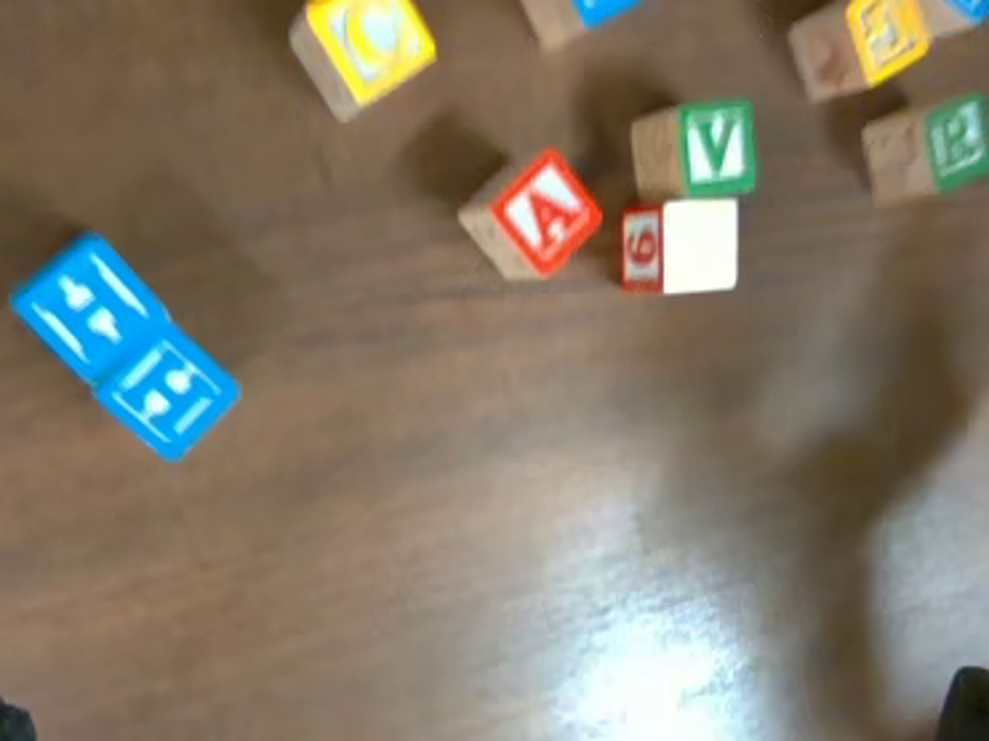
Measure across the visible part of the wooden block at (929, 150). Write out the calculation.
True size: about 3.3 cm
Opposite edges: (921, 110), (938, 194)
Apparent size = sqrt((938 - 921)^2 + (194 - 110)^2) = 86 px
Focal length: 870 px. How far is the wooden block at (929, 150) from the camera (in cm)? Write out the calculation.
Distance from the camera = focal length * true size / apparent size = 870 * 3.3 / 86 = 33.4 cm
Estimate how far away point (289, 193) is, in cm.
28.4
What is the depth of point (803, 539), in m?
0.380
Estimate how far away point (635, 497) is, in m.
0.347
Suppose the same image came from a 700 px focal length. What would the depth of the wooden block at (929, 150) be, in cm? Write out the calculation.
Distance from the camera = focal length * true size / apparent size = 700 * 3.3 / 86 = 26.9 cm
